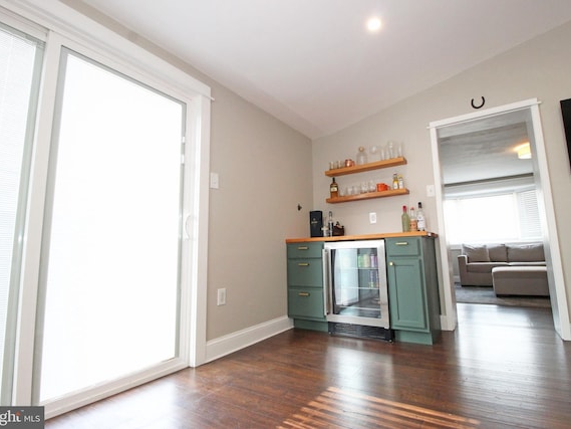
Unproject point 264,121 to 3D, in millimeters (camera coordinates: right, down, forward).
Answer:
(-212, -960, 3012)

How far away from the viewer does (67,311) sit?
160 cm

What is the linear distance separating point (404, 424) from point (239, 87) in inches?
103

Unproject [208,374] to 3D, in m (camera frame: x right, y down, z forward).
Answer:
(-0.50, 1.05, 1.94)

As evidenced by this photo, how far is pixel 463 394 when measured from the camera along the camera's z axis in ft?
4.90

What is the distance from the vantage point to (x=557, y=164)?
95.3 inches

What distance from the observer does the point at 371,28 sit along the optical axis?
85.1 inches

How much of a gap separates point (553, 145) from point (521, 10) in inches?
44.4

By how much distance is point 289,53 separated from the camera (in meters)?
2.30

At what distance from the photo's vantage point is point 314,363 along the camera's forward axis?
2.03 m

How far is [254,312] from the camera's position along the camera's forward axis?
2637 mm

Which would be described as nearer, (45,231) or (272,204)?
(45,231)

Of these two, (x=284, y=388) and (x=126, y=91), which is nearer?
(x=284, y=388)

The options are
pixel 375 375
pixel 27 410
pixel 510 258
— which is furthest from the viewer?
pixel 510 258

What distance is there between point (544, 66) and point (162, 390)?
3904mm

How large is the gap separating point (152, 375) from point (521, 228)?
770cm

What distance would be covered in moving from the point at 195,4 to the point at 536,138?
2.94 meters

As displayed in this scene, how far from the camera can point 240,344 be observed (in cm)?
245

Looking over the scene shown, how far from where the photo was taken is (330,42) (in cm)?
223

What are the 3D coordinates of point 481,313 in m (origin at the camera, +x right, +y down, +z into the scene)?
(2.34, 1.18, 3.40)

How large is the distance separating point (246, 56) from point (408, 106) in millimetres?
1873

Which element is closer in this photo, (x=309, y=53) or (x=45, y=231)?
(x=45, y=231)

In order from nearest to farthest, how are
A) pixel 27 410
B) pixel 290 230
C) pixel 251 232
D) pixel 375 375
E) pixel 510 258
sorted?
pixel 27 410 → pixel 375 375 → pixel 251 232 → pixel 290 230 → pixel 510 258
